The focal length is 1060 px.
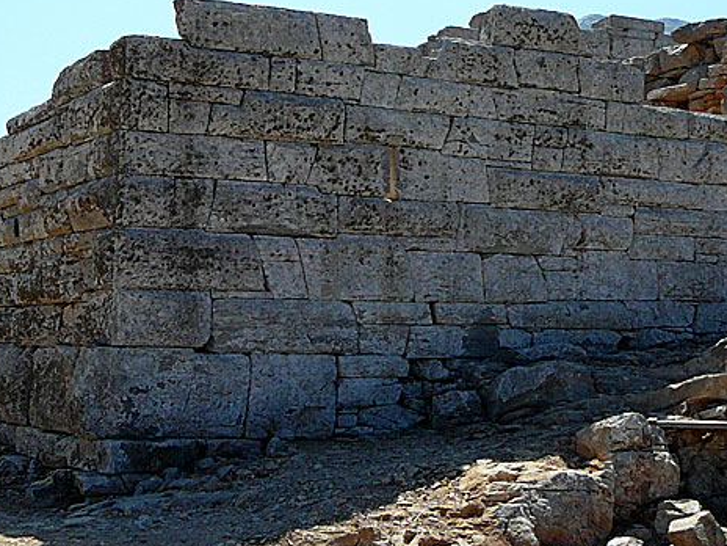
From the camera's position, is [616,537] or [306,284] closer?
[616,537]

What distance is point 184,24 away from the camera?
763 centimetres

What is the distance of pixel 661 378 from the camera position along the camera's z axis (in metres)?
8.14

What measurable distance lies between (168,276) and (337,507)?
217 cm

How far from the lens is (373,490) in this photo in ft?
21.4

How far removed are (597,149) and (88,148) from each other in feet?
14.5

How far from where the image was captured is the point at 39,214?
821 cm

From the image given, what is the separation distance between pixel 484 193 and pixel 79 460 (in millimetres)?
3878

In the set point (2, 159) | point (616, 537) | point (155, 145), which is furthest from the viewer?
point (2, 159)

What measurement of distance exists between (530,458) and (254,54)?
138 inches

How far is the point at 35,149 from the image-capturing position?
8.40 meters

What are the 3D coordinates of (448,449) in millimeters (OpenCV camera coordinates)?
(577, 1201, 7321)

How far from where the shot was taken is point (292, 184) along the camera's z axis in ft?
26.1

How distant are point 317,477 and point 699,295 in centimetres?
467

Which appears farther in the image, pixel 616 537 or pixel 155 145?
pixel 155 145

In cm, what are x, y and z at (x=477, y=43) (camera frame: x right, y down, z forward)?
(94, -191, 892)

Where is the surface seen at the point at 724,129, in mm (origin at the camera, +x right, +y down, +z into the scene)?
(3329, -1328, 10124)

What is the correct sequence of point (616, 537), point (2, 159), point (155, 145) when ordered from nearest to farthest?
point (616, 537) → point (155, 145) → point (2, 159)

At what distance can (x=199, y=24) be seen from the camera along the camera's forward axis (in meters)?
7.65

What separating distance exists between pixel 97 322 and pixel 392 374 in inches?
91.3

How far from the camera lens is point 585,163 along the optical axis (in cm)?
935

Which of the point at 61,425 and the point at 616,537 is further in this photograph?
the point at 61,425

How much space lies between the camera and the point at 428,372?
8.39 m
